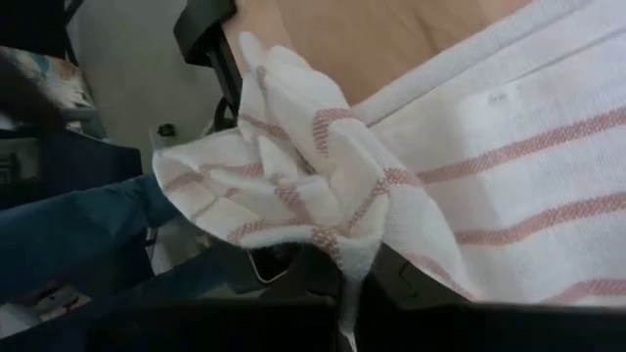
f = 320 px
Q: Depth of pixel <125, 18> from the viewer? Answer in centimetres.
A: 144.2 centimetres
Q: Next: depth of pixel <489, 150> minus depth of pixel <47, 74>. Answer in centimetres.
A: -150.2 centimetres
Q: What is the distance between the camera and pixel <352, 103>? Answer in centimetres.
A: 17.9 centimetres
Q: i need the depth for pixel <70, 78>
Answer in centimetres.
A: 169.7 centimetres
